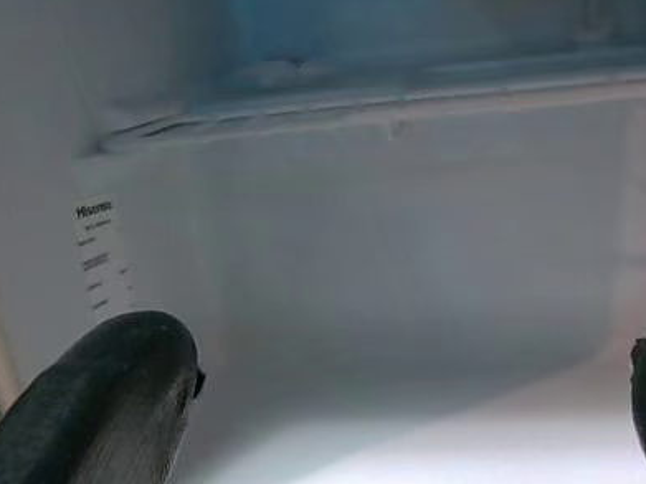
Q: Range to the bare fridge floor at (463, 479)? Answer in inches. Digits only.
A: 13.1
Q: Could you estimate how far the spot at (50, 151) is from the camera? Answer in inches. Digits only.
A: 11.7
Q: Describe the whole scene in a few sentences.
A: The camera looks into an empty, pale compartment that appears to be the inside of a fridge. A shelf edge runs across the upper part, and a white label with dark print is on the left wall. Dark gripper fingers show at the lower left and right edge, and bright light falls across the bottom.
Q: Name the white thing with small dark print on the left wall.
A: A Hisense label
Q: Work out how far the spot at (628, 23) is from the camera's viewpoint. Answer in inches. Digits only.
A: 17.5
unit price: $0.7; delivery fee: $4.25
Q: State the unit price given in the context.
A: The unit price is $0.7.
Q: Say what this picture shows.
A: It shows the empty white interior of what looks like a Hisense fridge, with dark gripper fingers reaching in.
